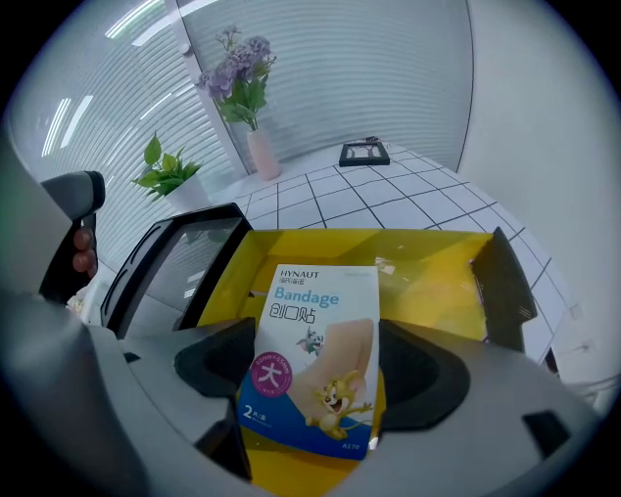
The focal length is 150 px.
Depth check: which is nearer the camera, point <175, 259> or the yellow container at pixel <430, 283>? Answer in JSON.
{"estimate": "yellow container at pixel <430, 283>"}
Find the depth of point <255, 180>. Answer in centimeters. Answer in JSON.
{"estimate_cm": 38.9}
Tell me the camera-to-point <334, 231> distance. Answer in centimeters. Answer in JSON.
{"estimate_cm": 13.5}
